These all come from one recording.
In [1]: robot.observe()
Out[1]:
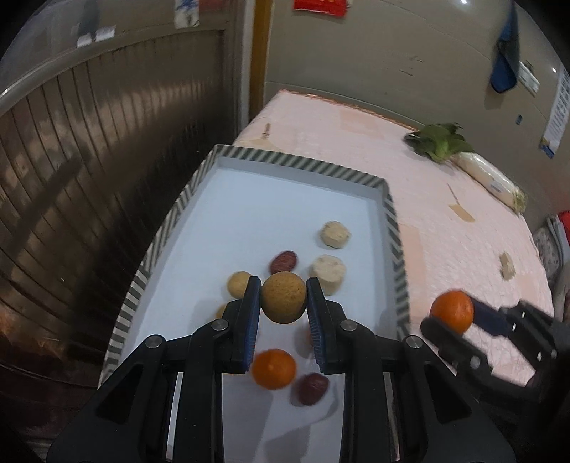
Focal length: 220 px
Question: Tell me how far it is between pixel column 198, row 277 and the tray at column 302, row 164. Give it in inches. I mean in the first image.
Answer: 7.0 in.

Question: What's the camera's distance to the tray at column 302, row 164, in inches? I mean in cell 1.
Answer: 10.3 in.

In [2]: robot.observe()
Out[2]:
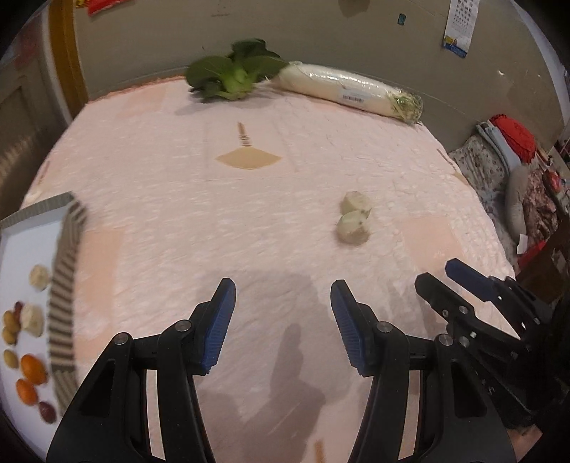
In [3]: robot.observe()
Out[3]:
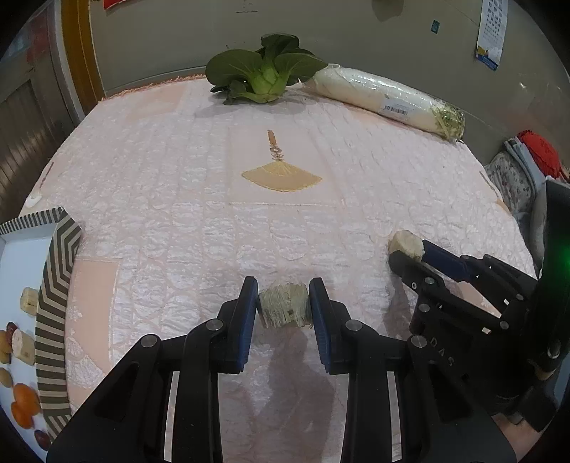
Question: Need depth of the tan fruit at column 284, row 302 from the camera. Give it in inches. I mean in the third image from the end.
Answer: 4.1 in.

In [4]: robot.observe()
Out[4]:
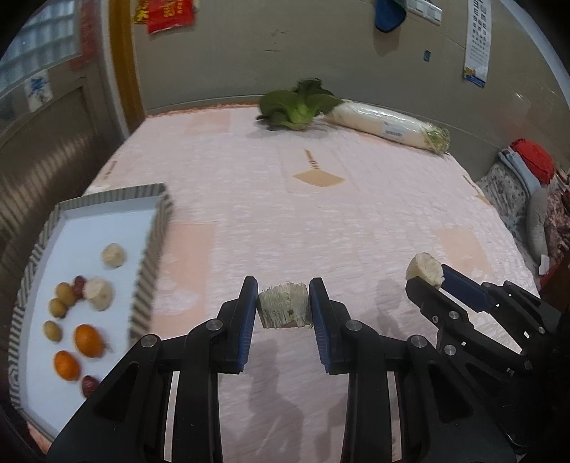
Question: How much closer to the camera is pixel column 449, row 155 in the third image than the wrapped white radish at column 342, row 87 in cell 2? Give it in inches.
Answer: 1.7 in.

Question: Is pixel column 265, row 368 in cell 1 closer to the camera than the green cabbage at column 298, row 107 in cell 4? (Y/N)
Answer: Y.

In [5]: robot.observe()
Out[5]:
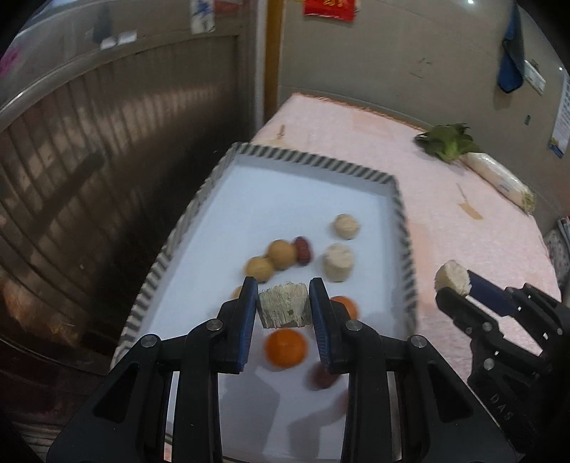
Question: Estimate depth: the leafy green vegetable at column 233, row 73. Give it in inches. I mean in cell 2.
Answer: 11.3 in.

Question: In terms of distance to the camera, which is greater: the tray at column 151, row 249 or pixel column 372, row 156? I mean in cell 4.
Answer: Pixel column 372, row 156.

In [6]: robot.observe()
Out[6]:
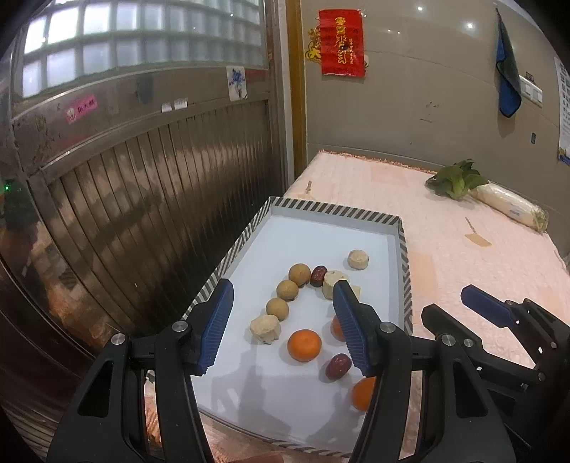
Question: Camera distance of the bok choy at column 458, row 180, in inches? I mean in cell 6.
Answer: 16.1 in.

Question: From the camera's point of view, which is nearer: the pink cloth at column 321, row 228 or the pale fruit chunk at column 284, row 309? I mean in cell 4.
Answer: The pale fruit chunk.

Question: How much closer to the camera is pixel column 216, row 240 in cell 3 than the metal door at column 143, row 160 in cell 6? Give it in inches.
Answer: 4.0 in.

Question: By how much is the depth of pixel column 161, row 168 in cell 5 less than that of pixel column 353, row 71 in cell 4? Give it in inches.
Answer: 9.0 in.

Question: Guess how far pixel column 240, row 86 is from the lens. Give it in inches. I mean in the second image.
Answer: 11.9 in.

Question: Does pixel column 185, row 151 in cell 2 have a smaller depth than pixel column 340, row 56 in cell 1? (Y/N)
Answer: Y.

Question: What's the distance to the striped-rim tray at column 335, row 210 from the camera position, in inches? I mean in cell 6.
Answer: 13.8 in.

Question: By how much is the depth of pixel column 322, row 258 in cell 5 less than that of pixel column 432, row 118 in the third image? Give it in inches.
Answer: 2.2 in.

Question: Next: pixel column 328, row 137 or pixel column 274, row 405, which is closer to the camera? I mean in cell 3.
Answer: Pixel column 274, row 405.

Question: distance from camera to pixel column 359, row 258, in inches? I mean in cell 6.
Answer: 11.0 in.

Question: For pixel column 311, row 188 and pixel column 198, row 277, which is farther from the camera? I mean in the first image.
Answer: Pixel column 311, row 188.

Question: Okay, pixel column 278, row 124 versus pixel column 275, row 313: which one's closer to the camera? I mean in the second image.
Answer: Pixel column 275, row 313.

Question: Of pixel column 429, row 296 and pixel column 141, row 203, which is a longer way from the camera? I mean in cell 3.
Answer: Pixel column 141, row 203.

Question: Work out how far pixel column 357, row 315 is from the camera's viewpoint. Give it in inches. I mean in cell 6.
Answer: 3.2 in.

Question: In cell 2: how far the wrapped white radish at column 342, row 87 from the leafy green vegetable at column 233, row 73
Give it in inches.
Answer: 7.6 in.

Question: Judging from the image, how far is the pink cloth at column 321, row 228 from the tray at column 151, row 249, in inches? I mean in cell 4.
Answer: 7.4 in.

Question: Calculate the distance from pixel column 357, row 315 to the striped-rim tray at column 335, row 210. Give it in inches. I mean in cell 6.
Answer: 11.1 in.

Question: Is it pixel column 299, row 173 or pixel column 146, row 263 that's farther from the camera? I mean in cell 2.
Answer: Pixel column 299, row 173.

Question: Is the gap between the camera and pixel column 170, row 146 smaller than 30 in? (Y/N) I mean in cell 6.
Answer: Y.

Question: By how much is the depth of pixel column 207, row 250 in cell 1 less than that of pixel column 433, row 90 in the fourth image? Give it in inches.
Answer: 14.8 in.

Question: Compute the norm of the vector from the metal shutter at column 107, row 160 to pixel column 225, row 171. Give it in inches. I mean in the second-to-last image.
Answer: 6.7 in.

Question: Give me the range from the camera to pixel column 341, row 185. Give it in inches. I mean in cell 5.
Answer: 11.3 in.

